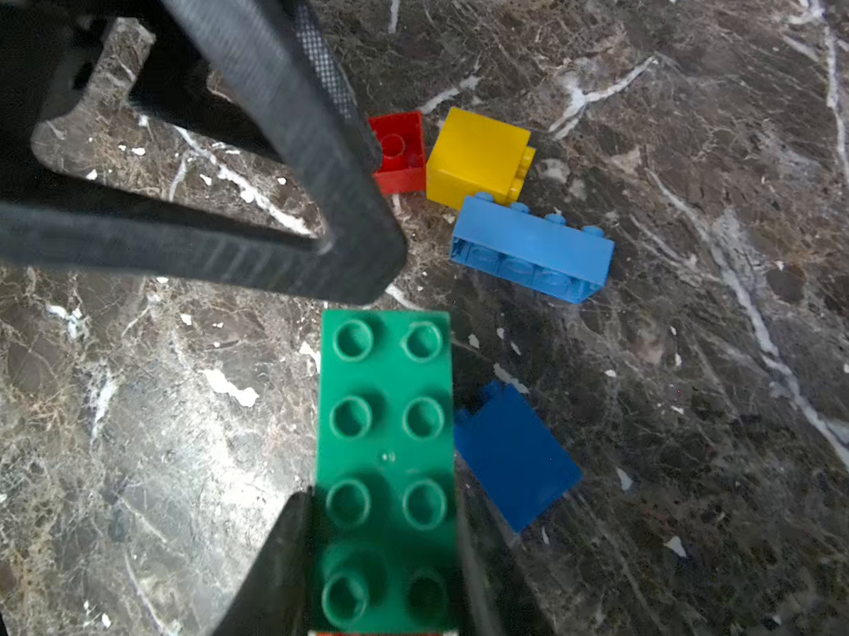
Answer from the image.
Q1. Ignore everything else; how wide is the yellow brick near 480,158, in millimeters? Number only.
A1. 43

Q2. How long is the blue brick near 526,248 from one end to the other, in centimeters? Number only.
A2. 6.4

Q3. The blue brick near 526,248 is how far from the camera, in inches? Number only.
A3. 6.9

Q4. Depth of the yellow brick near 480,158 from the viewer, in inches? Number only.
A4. 7.4

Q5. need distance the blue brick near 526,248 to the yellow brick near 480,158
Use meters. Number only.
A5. 0.044

